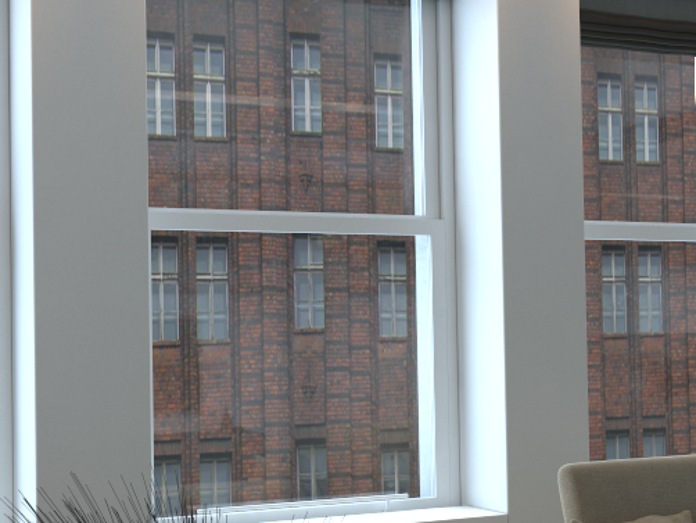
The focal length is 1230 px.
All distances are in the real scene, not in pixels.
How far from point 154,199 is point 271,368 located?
785 mm

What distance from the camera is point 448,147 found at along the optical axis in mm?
5142

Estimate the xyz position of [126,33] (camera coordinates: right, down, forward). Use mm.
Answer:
(-753, -773, 4168)

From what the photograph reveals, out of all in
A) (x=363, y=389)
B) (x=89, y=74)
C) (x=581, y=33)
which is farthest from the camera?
(x=581, y=33)

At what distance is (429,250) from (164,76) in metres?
1.29

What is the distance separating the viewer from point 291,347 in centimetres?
476

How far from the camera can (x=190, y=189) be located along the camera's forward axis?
4638mm

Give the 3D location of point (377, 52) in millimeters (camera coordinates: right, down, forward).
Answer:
(118, -851, 5061)

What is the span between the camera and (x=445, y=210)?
5.12 m

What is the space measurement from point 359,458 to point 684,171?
2120mm

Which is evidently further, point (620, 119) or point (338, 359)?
point (620, 119)

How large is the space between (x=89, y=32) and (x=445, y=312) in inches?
73.9

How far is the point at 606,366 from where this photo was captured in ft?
17.9

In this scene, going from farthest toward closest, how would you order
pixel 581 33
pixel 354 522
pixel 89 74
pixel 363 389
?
1. pixel 581 33
2. pixel 363 389
3. pixel 354 522
4. pixel 89 74

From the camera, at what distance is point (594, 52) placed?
5.58m

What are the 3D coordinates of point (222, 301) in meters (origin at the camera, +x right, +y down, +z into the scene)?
(-0.48, 0.15, 4.63)

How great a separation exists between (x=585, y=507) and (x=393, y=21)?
2166 millimetres

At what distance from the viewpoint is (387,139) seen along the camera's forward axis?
16.6 feet

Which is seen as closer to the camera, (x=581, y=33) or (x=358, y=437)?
(x=358, y=437)

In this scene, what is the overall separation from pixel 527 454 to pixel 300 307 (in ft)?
3.46

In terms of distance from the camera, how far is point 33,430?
13.0 feet

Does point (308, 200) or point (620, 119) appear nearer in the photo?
point (308, 200)

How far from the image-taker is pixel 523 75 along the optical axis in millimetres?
4930
